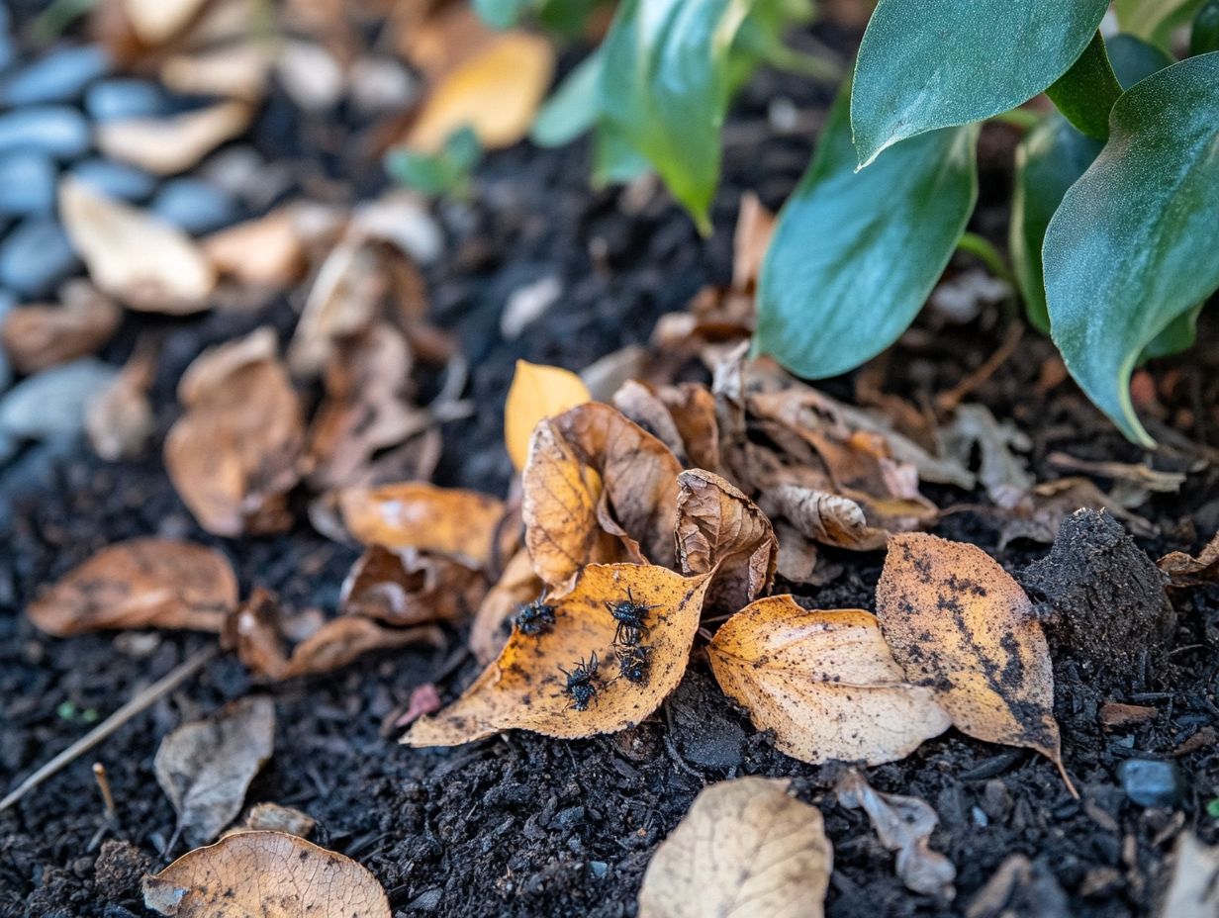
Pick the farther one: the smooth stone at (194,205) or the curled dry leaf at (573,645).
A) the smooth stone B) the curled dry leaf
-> A
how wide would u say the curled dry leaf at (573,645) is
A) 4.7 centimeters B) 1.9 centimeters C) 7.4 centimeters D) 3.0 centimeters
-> D
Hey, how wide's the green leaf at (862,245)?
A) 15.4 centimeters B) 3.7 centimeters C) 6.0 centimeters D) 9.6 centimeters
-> B
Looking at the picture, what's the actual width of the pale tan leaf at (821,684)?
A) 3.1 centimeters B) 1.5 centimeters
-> A
